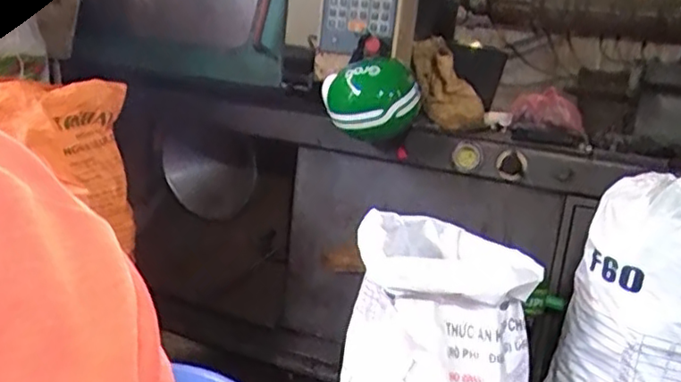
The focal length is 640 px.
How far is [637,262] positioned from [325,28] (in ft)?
3.65

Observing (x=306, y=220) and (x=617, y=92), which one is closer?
(x=306, y=220)

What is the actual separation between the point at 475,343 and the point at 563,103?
1.03 metres

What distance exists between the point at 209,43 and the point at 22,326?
6.479ft

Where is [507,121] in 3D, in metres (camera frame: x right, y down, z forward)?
(0.556, -0.231, 2.147)

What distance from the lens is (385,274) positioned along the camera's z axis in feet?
4.02

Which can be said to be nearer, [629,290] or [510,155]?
[629,290]

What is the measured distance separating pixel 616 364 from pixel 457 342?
1.047ft

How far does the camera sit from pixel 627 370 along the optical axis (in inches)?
48.83

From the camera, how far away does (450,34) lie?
2539mm

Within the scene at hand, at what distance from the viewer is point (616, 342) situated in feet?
4.14

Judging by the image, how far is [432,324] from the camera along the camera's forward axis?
4.033 ft

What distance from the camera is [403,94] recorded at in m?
1.71

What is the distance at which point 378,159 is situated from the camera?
5.834ft

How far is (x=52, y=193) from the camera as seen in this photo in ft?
0.73

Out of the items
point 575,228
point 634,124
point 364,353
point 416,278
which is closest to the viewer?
point 416,278

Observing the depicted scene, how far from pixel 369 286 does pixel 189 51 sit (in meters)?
1.23

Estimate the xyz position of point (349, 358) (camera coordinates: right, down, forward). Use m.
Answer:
(0.020, 0.355, 1.364)

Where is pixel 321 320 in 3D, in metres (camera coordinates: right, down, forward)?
(-0.059, 0.402, 1.987)

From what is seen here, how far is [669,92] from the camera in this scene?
2.12 meters

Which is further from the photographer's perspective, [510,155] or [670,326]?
[510,155]

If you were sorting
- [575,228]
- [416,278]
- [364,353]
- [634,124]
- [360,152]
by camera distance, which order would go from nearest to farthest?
[416,278] < [364,353] < [575,228] < [360,152] < [634,124]

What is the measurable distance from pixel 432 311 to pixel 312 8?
1.98 m
